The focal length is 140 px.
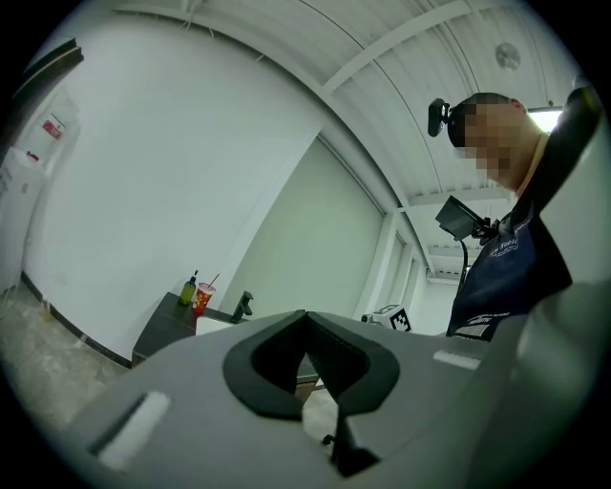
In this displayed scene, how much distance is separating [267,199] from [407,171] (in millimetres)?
1718

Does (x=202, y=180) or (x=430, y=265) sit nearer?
(x=202, y=180)

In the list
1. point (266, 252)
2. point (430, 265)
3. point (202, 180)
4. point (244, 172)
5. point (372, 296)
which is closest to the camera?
point (202, 180)

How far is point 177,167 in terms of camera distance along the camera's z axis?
58.6 centimetres

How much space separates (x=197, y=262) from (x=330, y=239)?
1.118 m

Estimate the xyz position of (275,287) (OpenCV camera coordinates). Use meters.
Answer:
(-0.206, 0.356, 1.093)

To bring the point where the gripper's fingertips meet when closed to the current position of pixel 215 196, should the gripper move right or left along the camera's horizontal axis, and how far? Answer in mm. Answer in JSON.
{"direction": "left", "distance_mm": 496}

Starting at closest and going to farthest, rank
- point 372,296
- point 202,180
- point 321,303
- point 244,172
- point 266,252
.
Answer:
point 202,180, point 244,172, point 266,252, point 321,303, point 372,296

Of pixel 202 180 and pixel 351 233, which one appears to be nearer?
pixel 202 180

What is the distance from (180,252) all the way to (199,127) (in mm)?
745

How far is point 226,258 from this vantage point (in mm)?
780

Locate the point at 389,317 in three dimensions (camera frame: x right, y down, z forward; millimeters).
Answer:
(177, 154, 247)

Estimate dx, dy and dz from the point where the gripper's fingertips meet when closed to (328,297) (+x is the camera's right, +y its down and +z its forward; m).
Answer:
(0.272, 0.524, 1.310)

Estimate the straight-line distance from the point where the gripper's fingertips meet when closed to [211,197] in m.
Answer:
0.848

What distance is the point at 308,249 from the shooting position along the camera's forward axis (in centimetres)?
125.5

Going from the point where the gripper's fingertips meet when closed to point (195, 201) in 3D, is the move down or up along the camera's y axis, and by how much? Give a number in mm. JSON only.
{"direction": "up", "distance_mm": 275}

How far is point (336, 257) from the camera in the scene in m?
1.448

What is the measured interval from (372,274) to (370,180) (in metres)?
1.176

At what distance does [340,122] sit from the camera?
1198 millimetres

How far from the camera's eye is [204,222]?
70.2 cm

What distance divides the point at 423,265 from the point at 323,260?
2948 mm

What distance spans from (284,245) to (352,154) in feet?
3.895

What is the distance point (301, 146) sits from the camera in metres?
1.029

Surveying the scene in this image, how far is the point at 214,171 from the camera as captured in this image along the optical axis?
70.8cm

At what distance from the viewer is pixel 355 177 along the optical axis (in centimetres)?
155.5

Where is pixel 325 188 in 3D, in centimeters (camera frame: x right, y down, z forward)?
(22.5, -51.3, 133.5)
